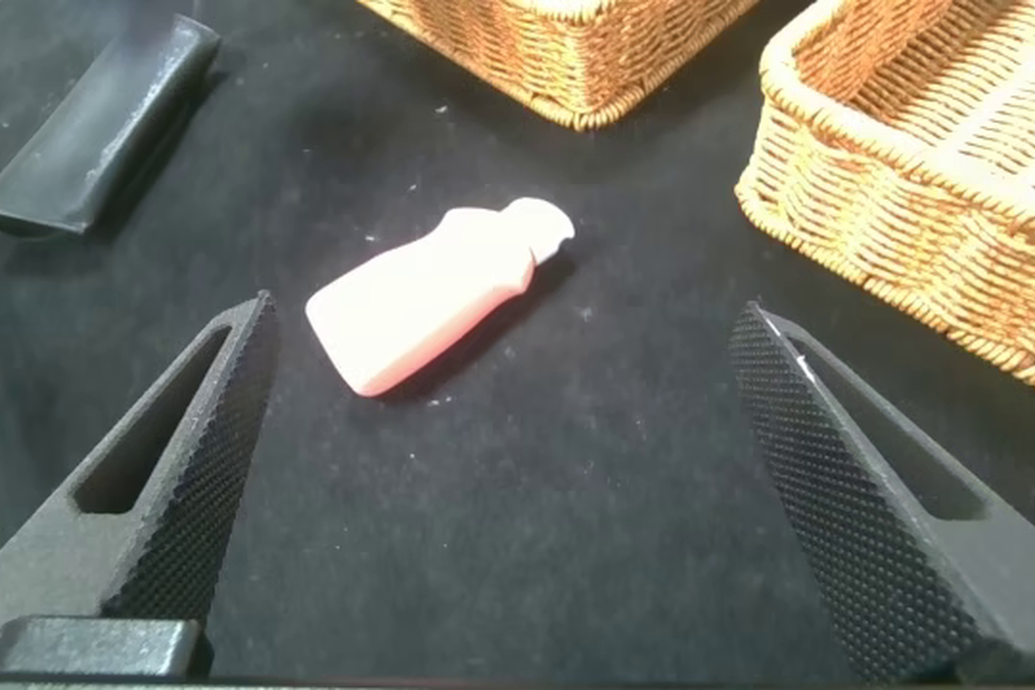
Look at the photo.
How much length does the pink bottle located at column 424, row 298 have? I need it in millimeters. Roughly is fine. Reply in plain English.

That's around 117 millimeters.

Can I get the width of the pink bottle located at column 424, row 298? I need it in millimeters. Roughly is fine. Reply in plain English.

Maybe 46 millimeters.

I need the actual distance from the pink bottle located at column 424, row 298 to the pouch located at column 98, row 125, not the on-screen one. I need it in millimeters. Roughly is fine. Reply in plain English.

Roughly 252 millimeters.

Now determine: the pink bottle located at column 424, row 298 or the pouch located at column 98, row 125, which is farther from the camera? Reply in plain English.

It's the pouch.

